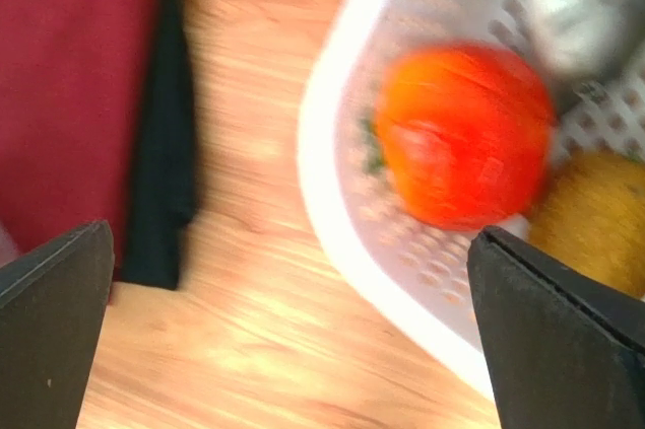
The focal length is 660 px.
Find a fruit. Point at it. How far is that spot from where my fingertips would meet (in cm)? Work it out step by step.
Where the fingertips would meet: at (285, 237), depth ≈ 14.9 cm
Fruit: at (465, 112), depth ≈ 23.9 cm
Forward = object depth − fingertip depth = 23.9 − 14.9 = 9.0 cm
Right of the fingertips ≈ 6.5 cm
Down from the fingertips ≈ -3.5 cm
Total distance = √(forward² + right² + down²) = √(9.0² + 6.5² + (-3.5)²) = 11.6 cm
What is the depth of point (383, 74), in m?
0.261
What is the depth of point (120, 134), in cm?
35.5
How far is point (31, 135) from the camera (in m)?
0.371
